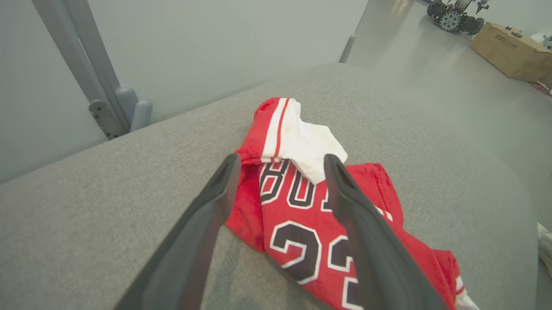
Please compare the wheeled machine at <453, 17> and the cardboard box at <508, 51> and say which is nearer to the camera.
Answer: Should be the cardboard box.
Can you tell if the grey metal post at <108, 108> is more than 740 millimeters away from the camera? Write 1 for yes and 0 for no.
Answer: 0
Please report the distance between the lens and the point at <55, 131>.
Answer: 399 millimeters or so.
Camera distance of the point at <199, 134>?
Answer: I'd estimate 239 millimeters.
